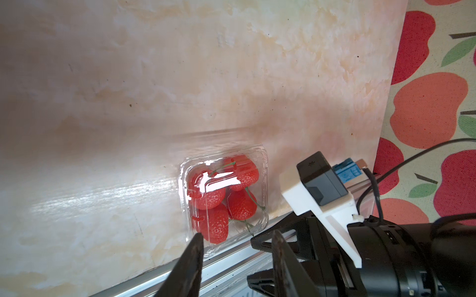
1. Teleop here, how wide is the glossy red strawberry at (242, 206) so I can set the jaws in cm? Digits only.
3.8
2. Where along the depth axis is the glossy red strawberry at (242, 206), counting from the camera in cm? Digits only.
19.4
